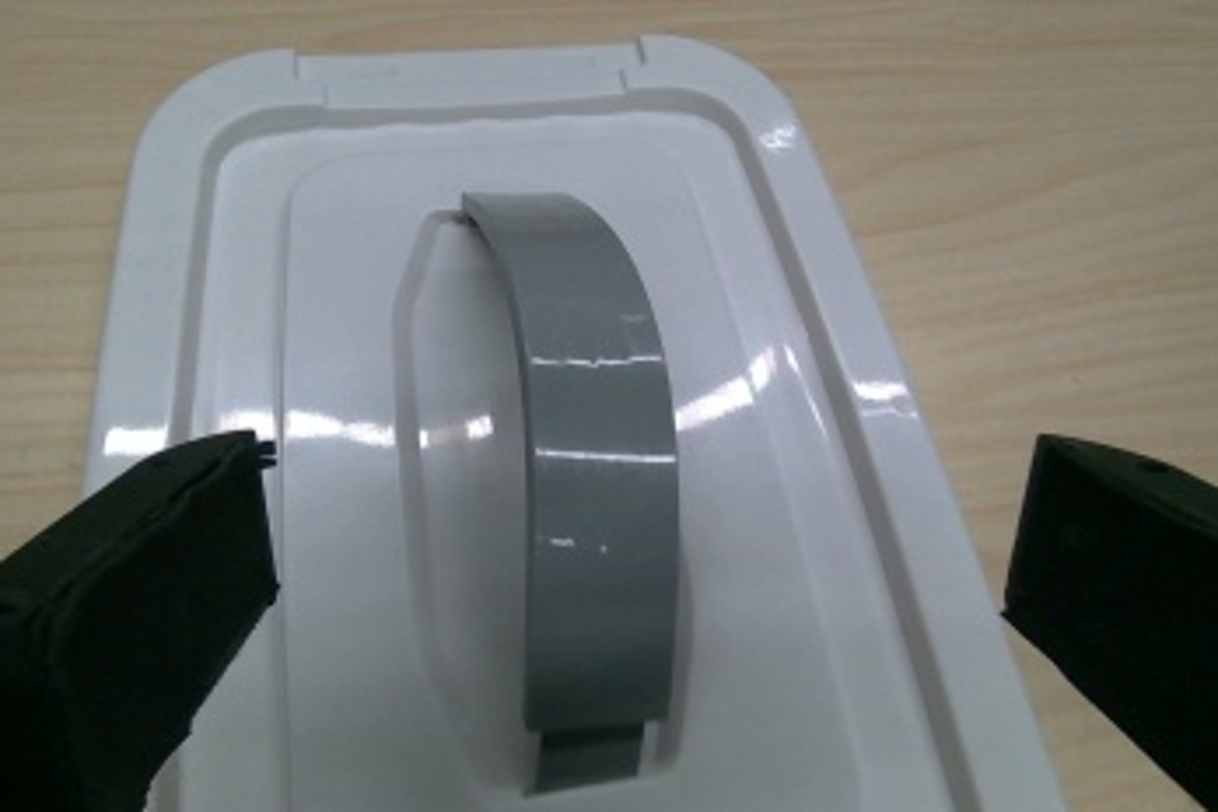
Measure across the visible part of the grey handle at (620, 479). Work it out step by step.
Actual size ~ 2.3 cm
Endpoints: (526, 491), (675, 473)
Size in pixels = sqrt((675 - 526)**2 + (491 - 473)**2) = 150 px
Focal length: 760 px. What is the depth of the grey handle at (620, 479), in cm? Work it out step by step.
Depth = focal length * actual size / size in pixels = 760 * 2.3 / 150 = 11.7 cm
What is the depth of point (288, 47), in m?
0.216
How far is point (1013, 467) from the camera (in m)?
0.175
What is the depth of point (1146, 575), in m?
0.070
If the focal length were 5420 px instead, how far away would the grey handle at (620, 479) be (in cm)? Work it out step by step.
Depth = focal length * actual size / size in pixels = 5420 * 2.3 / 150 = 83.1 cm
